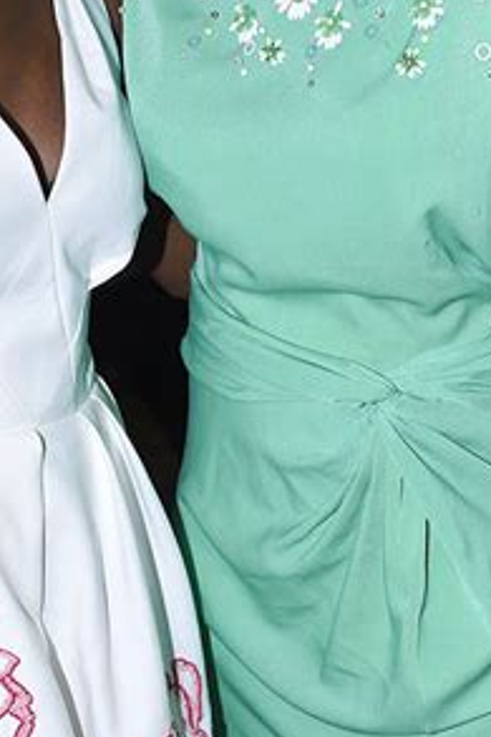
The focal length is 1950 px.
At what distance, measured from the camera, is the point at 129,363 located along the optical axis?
10.0 feet

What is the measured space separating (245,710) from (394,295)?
1.47 ft

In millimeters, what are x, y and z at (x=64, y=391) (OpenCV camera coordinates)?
(-154, 19, 1664)

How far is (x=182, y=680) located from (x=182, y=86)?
1.74ft

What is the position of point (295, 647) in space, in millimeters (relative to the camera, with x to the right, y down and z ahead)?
(44, 246, 1766)

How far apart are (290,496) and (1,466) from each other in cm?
26

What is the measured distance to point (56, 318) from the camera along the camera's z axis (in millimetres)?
1648

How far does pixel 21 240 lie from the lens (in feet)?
5.26

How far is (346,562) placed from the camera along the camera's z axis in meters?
1.71

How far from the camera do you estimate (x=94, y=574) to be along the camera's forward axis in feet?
5.43

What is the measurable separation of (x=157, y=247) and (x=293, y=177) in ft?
1.38

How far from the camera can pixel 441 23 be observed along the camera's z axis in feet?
5.11

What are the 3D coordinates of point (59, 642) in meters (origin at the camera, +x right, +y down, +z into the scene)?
(-0.16, 0.23, 1.65)

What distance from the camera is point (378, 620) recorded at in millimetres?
1706

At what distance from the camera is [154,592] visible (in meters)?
1.72

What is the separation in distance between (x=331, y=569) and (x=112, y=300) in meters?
1.33

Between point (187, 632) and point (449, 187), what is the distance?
48cm

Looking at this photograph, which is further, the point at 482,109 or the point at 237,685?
the point at 237,685

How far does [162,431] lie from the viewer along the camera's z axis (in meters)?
3.21
